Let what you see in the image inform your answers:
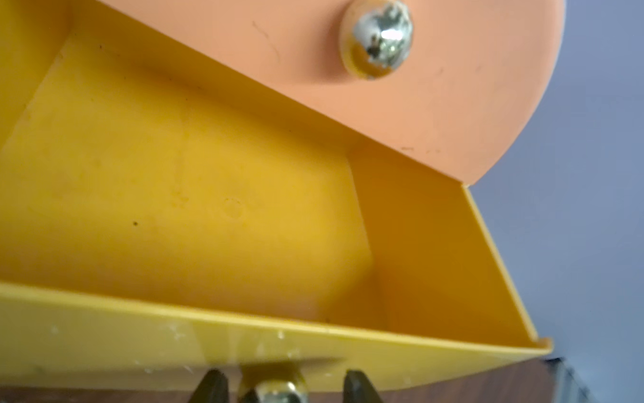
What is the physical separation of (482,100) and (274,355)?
0.402ft

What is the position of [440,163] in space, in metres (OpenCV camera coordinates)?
(0.056, -0.017, 0.164)

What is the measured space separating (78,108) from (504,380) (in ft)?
1.659

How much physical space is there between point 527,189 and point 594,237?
3.66 inches

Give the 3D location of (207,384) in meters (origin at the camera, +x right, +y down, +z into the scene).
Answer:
(-0.031, 0.045, 0.083)

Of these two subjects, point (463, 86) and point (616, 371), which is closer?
point (463, 86)

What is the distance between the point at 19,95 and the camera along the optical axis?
117mm

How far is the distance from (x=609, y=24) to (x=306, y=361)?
53.8cm

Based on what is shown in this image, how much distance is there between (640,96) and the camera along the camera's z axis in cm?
42.8

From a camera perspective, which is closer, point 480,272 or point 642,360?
point 480,272

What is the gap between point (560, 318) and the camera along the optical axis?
20.75 inches

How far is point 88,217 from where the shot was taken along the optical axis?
0.127 meters

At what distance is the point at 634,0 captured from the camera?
41.7cm

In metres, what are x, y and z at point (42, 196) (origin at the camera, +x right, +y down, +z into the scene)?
(-0.117, -0.002, 0.119)

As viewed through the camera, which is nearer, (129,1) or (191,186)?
(129,1)

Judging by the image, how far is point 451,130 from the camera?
0.150 metres

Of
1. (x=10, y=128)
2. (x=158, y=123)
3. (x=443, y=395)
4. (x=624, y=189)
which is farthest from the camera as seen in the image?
(x=624, y=189)

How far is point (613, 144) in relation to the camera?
0.451 metres

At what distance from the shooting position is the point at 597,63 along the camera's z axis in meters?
0.446

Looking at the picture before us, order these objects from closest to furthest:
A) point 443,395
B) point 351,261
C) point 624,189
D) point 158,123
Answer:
1. point 158,123
2. point 351,261
3. point 443,395
4. point 624,189

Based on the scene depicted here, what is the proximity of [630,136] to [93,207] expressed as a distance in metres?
0.569

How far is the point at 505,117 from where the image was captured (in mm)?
151

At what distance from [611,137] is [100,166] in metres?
0.560
